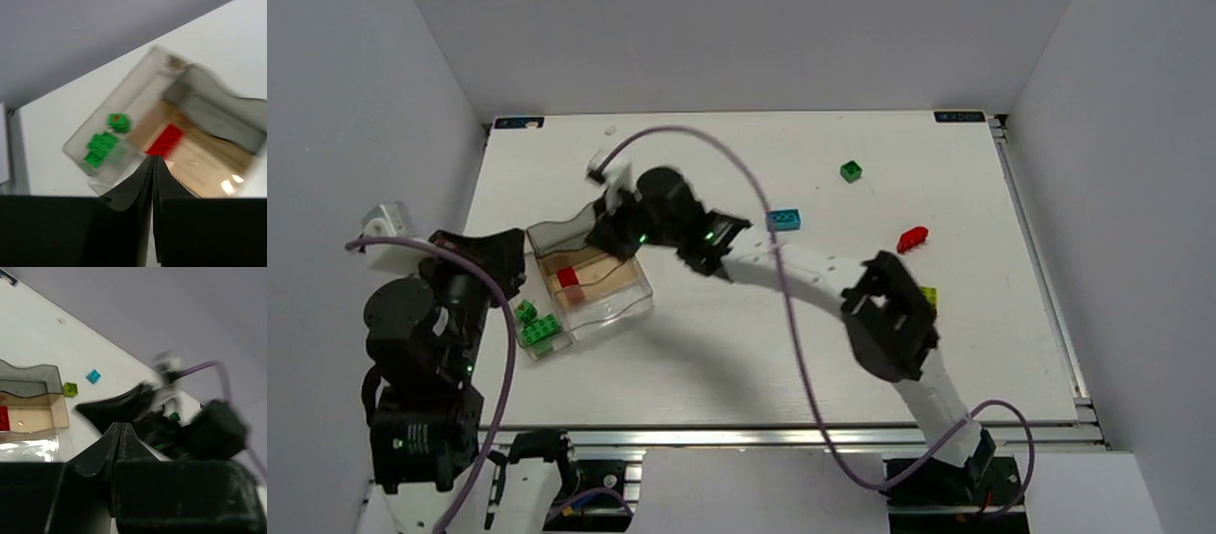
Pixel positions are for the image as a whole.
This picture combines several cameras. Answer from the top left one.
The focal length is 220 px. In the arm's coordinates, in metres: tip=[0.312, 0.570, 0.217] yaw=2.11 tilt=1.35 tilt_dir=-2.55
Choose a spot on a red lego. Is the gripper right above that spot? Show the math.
Red lego: at (166, 140)
Spot straight below the gripper: (185, 203)
Gap right in the picture ~ -0.021 m
Gap up in the picture ~ 0.087 m
Picture right, in the arm's axes = (cos(yaw), sin(yaw)) = (cos(2.11), sin(2.11)) = (-0.513, 0.858)
Picture up, in the arm's axes = (-sin(yaw), cos(yaw)) = (-0.858, -0.513)
Move = gap right * picture right + gap up * picture up = -0.021 * (-0.513, 0.858) + 0.087 * (-0.858, -0.513) = (-0.064, -0.063) m
Goal = tip + move = (0.312, 0.570) + (-0.064, -0.063) = (0.248, 0.507) m
Length of the move = sqrt((-0.064)**2 + (-0.063)**2) = 0.090 m
Lined up (within 0.02 m)? 0.090 >= 0.02, so no
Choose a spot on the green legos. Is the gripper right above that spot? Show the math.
Green legos: at (101, 148)
Spot straight below the gripper: (185, 203)
Gap right in the picture ~ -0.132 m
Gap up in the picture ~ 0.087 m
Picture right, in the arm's axes = (cos(yaw), sin(yaw)) = (cos(2.11), sin(2.11)) = (-0.513, 0.858)
Picture up, in the arm's axes = (-sin(yaw), cos(yaw)) = (-0.858, -0.513)
Move = gap right * picture right + gap up * picture up = -0.132 * (-0.513, 0.858) + 0.087 * (-0.858, -0.513) = (-0.007, -0.158) m
Goal = tip + move = (0.312, 0.570) + (-0.007, -0.158) = (0.305, 0.412) m
Length of the move = sqrt((-0.007)**2 + (-0.158)**2) = 0.158 m
Lined up (within 0.02 m)? 0.158 >= 0.02, so no
